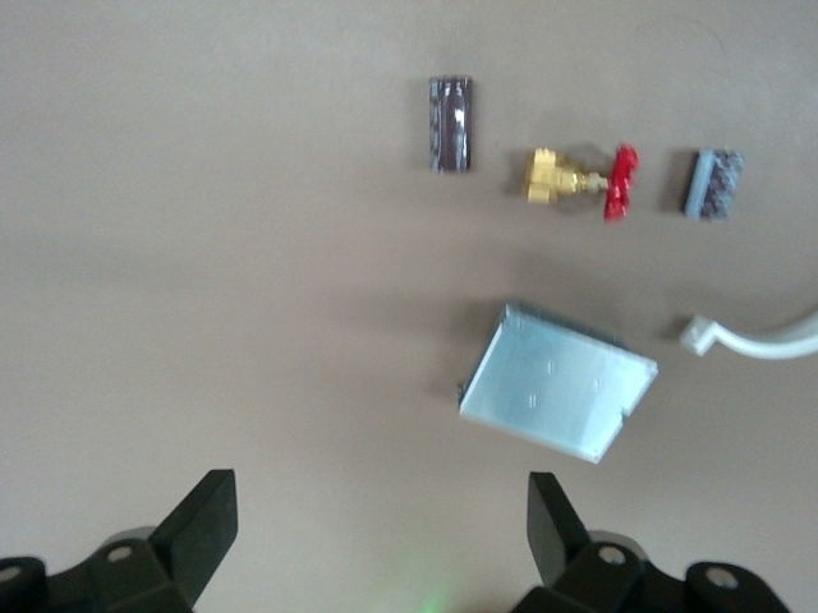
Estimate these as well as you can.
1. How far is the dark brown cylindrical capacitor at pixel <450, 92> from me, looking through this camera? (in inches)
Its depth is about 13.1 inches.
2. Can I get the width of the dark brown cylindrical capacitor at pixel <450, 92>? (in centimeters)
Somewhere near 2.9 centimeters.
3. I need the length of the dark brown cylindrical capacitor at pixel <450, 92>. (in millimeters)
Somewhere around 61 millimeters.
